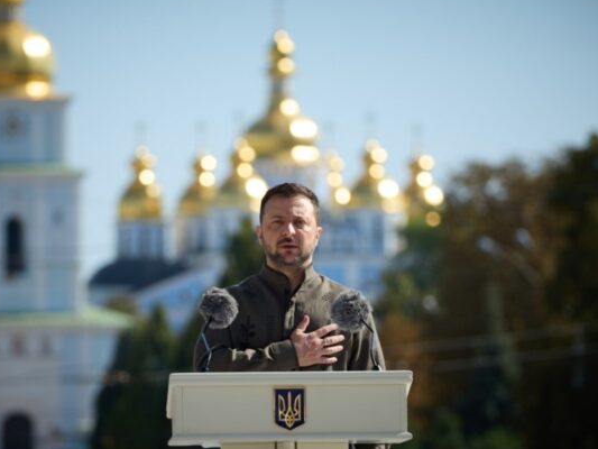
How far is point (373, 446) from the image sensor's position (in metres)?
8.07

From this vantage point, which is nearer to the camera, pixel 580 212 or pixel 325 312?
pixel 325 312

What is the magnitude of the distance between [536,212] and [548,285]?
1584 centimetres

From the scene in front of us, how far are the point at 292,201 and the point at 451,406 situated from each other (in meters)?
47.9

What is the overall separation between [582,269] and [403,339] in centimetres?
1764

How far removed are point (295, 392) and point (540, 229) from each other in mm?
53235

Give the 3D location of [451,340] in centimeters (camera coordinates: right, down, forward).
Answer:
(346, 263, 5868)

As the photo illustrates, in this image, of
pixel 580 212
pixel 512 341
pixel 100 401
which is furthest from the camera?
pixel 100 401

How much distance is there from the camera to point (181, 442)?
7.23 meters

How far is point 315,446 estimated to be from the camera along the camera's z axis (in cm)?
739

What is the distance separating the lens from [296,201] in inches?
316

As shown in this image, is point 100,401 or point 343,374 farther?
point 100,401

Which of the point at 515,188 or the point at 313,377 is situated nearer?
the point at 313,377

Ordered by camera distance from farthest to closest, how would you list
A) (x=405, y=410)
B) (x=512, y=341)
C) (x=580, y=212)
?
(x=512, y=341)
(x=580, y=212)
(x=405, y=410)

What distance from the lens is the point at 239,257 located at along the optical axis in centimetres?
5315

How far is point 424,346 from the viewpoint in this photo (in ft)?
193

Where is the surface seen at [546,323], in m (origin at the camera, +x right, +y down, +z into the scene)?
(4.90, 1.96, 51.19)

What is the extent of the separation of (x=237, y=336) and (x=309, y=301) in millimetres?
256

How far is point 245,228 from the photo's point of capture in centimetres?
5393

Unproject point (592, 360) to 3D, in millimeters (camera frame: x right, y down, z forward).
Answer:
(4821, 2236, 42472)

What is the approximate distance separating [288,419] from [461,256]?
5335 centimetres

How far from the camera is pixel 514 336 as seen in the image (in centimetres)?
5522

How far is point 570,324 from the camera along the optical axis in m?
44.4
